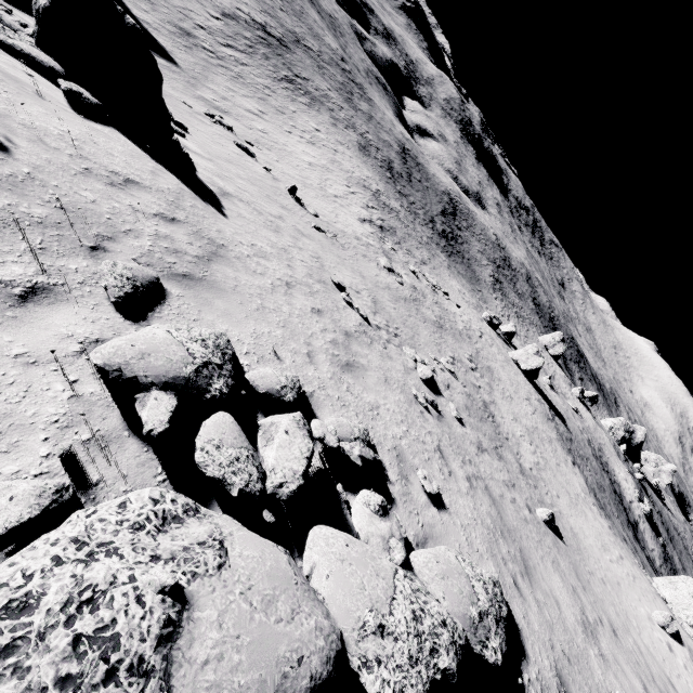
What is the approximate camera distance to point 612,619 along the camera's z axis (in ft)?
31.9

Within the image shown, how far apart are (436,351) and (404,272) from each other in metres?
10.6

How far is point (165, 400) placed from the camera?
3.76 m

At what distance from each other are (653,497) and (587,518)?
8058 cm

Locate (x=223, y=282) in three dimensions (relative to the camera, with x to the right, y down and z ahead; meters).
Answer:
(-2.50, -1.31, 7.06)

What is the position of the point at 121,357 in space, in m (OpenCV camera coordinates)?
(-2.42, 0.12, 3.72)

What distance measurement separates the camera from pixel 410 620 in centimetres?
345

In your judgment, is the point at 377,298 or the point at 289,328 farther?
the point at 377,298

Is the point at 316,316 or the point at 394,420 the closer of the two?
the point at 394,420

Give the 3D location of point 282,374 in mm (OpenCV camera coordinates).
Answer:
(-1071, 459, 5758)

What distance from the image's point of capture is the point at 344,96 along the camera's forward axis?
54938 millimetres

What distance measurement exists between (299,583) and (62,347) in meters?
3.51

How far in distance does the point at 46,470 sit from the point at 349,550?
292cm

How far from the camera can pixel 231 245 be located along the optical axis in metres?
8.66

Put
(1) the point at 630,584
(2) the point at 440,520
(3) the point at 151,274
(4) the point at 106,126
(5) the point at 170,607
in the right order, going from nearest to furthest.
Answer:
(5) the point at 170,607, (3) the point at 151,274, (2) the point at 440,520, (4) the point at 106,126, (1) the point at 630,584

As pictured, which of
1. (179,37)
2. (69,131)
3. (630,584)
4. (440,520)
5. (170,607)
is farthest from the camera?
(179,37)

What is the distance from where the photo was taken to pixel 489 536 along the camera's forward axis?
284 inches

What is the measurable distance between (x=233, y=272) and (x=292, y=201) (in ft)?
39.9

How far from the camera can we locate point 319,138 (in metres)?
37.6

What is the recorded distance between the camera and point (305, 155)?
100 ft

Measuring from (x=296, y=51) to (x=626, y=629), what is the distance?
64.9 meters

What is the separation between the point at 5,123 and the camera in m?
5.71

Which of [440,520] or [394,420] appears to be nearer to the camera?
[440,520]
